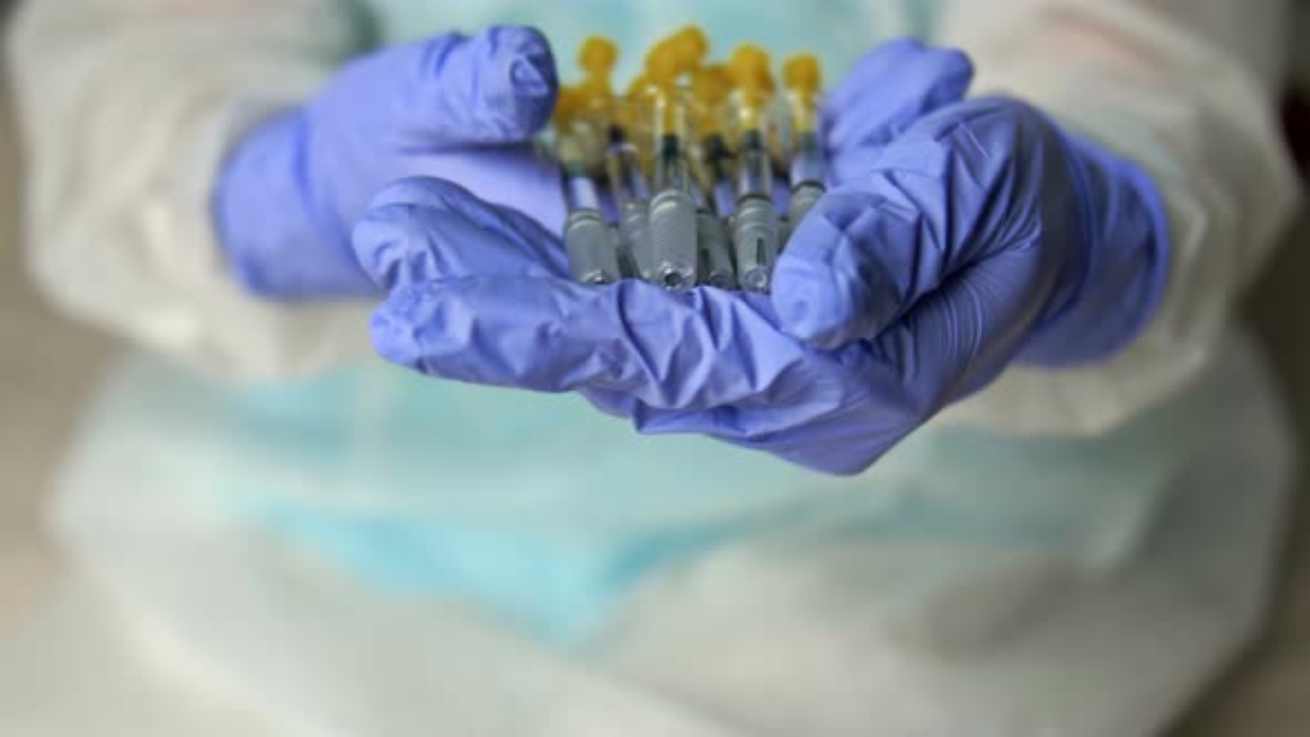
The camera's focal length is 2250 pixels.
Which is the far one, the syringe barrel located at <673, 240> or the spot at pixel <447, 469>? spot at pixel <447, 469>
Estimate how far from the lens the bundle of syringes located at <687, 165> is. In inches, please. 30.2
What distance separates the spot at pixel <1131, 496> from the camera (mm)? 1021
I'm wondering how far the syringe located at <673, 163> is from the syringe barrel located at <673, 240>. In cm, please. 6.7
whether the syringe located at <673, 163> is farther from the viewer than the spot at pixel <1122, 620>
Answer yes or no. No.
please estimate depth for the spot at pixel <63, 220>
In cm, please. 100.8
